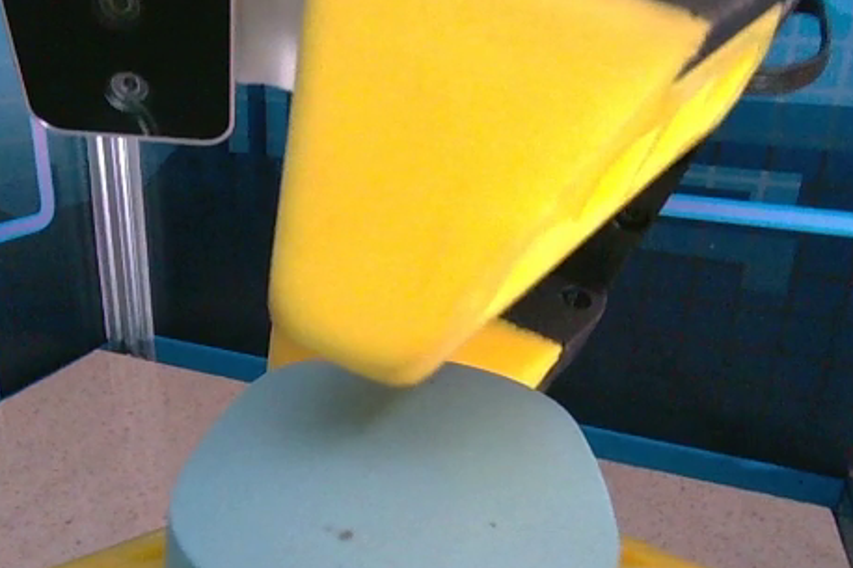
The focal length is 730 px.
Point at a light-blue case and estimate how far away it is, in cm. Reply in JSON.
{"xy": [390, 561], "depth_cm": 5.2}
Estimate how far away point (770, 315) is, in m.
0.585
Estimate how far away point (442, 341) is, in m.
0.060
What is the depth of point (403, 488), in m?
0.060
